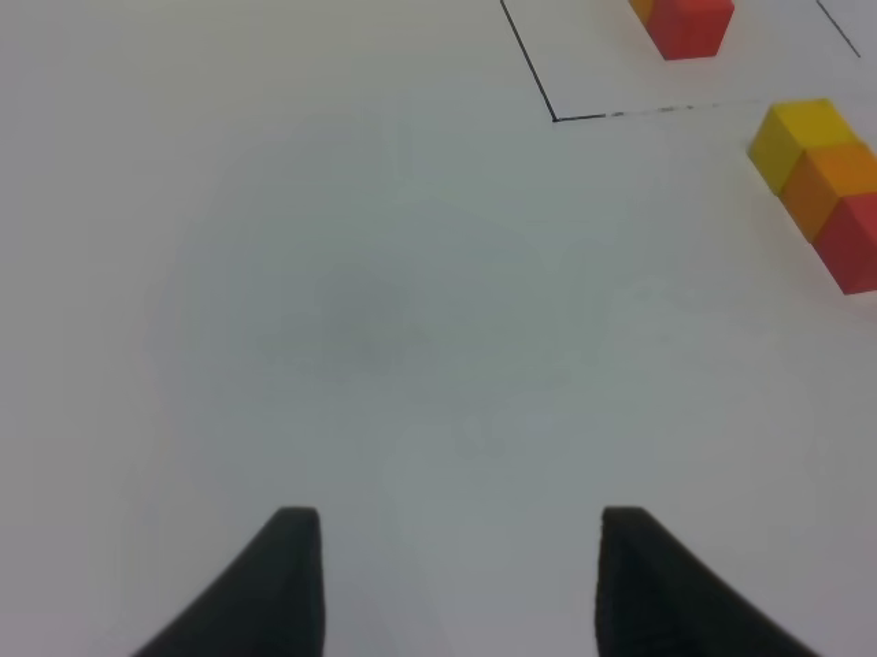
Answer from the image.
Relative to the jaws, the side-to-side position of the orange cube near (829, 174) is 21 centimeters right.
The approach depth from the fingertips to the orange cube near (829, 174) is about 37 centimeters.
